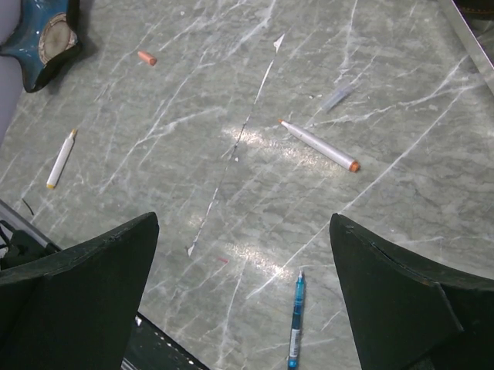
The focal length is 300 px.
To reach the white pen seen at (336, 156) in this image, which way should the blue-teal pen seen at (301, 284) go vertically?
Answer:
up
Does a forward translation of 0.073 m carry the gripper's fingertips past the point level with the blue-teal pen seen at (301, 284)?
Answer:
yes
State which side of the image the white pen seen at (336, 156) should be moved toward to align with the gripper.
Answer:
left
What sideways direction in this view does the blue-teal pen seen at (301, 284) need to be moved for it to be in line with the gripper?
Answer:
left
